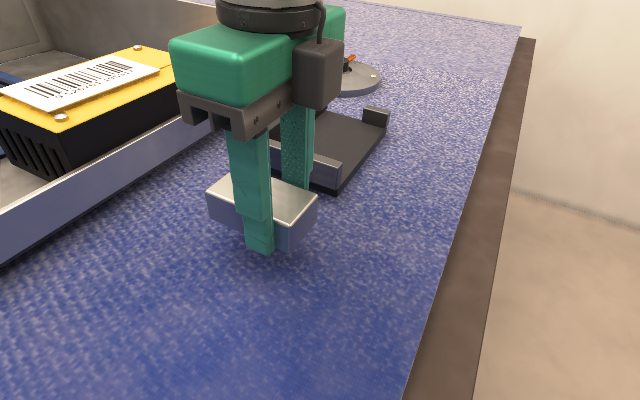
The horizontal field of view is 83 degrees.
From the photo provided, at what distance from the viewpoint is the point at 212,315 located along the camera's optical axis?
310 millimetres

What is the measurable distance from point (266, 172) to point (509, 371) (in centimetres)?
116.3

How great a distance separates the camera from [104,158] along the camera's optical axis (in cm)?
37.9

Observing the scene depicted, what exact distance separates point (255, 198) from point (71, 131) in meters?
0.219

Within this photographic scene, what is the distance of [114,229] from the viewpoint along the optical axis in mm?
382

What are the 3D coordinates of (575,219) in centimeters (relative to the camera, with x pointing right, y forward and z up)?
(116.2, 164.4, -8.9)

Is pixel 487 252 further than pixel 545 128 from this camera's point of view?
No

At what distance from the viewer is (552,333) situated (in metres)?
1.194

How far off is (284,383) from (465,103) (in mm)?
589

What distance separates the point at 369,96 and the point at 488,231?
351 mm

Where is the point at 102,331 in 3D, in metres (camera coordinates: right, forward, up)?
(-0.177, 0.294, -0.107)

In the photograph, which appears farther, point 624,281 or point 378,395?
point 624,281

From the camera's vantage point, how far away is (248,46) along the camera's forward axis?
18.2cm

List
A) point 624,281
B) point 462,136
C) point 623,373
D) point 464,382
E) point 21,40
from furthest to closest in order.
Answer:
point 624,281, point 623,373, point 21,40, point 462,136, point 464,382

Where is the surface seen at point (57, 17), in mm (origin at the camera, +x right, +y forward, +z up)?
(-493, 679, 343)

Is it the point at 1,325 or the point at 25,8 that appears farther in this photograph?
the point at 25,8

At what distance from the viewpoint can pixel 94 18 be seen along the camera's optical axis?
634 millimetres

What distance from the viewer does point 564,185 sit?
1.658m

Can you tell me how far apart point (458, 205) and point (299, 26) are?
0.316 meters

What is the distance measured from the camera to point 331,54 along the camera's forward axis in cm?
21.2

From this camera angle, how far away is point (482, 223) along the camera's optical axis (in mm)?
441

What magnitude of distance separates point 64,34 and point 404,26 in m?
0.851

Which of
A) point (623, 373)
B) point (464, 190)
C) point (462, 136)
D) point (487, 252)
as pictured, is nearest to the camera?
point (487, 252)
